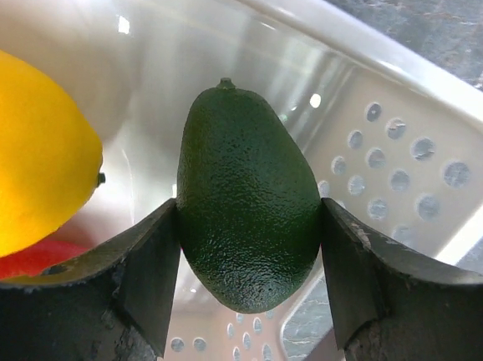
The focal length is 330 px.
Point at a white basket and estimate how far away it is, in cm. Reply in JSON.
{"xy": [134, 36], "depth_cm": 12.2}
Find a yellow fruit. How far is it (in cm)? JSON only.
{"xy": [42, 146], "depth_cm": 9.2}
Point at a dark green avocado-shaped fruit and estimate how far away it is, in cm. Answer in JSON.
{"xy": [249, 202], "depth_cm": 11.2}
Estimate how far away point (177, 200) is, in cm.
12.8
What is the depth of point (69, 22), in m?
0.114
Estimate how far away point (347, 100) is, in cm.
15.1
